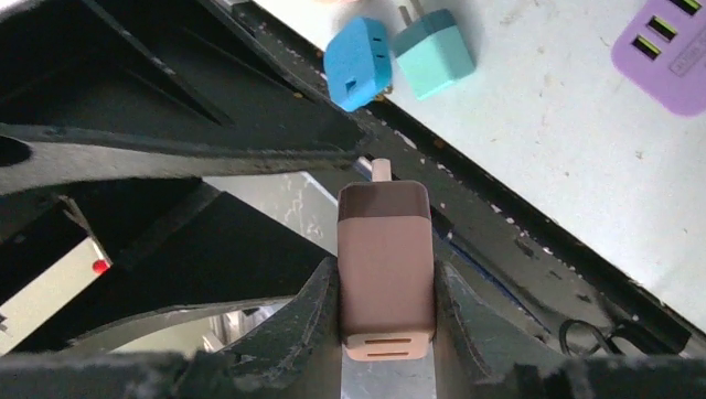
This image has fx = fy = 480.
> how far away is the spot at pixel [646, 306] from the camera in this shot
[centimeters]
27.7 centimeters
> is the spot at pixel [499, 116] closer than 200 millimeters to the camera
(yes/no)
no
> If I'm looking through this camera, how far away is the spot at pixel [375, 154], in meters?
0.415 meters
